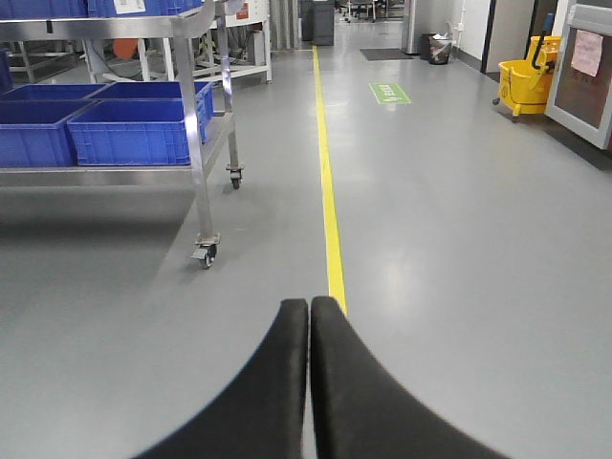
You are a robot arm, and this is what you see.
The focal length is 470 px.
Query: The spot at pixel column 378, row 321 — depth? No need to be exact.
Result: 152 cm
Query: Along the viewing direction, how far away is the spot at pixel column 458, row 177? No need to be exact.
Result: 252 cm
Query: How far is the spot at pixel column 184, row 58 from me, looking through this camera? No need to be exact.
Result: 150 cm
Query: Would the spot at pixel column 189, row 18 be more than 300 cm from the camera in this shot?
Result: no
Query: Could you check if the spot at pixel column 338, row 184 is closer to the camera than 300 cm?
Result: yes
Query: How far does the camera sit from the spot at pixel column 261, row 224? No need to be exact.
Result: 211 cm
